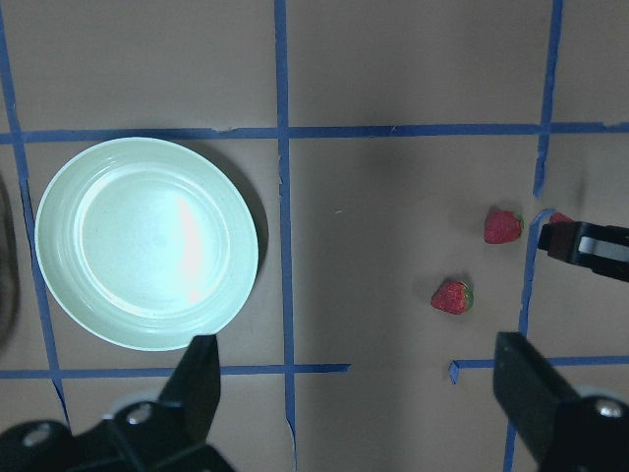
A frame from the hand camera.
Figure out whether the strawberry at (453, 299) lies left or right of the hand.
right

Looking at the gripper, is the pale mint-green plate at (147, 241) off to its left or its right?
left

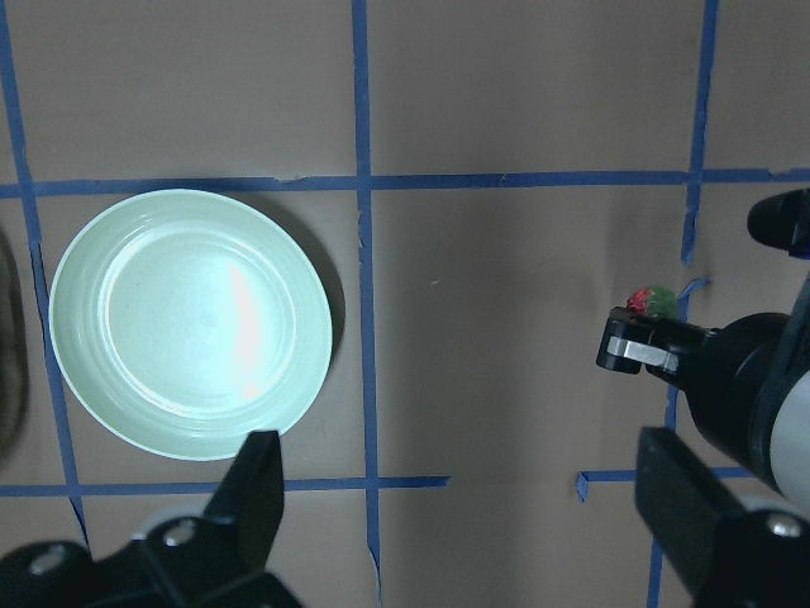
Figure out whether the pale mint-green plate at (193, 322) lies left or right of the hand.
left

